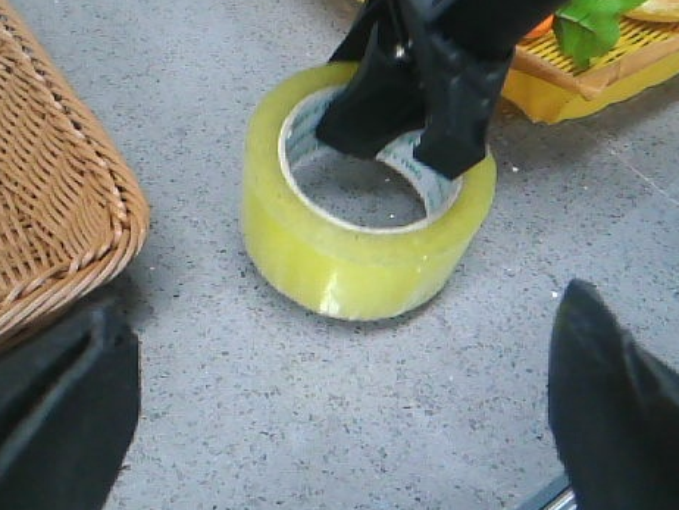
The 3D distance between the surface at [27, 3] and the surface at [196, 431] comes to 341 millimeters.
By my estimate, the surface at [359, 503] is 292 millimeters from the camera.
The 3D distance between the surface at [113, 353] and the surface at [144, 155] comes to 321 millimeters.
In camera coordinates, the surface at [325, 501] has a depth of 291 millimeters.
